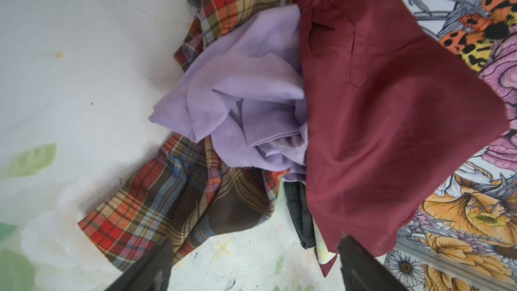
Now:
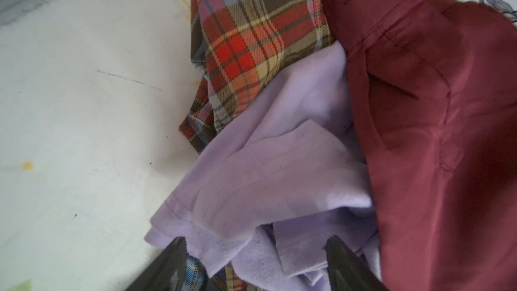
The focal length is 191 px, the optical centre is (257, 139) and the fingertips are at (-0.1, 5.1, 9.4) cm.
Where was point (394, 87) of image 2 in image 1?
[324, 26]
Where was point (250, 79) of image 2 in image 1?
[230, 10]
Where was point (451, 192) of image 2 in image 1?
[357, 102]
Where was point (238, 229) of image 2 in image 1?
[219, 104]
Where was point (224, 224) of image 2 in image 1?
[210, 96]
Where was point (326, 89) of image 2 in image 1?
[284, 33]
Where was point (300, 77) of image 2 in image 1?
[267, 18]
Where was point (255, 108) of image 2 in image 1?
[233, 34]
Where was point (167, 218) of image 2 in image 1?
[167, 102]
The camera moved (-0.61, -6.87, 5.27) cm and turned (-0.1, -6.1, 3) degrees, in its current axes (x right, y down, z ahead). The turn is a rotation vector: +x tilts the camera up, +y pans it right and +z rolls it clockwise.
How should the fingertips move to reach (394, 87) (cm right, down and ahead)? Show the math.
Same point in image 1: (324, 26)
Lens distortion: small, but non-square pixels can throw off triangulation
Estimated depth ≈ 10.9 cm
Right of the camera ≈ 7.9 cm
Down from the camera ≈ -2.8 cm
Offset = (right, down, depth) - fingertips = (7.9, -2.8, 10.9) - (-0.1, 5.1, 9.4) = (8.0, -7.9, 1.5) cm
Between the fingers? no
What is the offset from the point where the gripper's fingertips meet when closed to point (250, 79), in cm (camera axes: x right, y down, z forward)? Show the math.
Same point in image 1: (230, 10)
Lens distortion: small, but non-square pixels can throw off triangulation
Estimated depth ≈ 10.9 cm
Right of the camera ≈ -0.4 cm
Down from the camera ≈ -3.2 cm
Offset = (right, down, depth) - fingertips = (-0.4, -3.2, 10.9) - (-0.1, 5.1, 9.4) = (-0.3, -8.3, 1.5) cm
Between the fingers? no
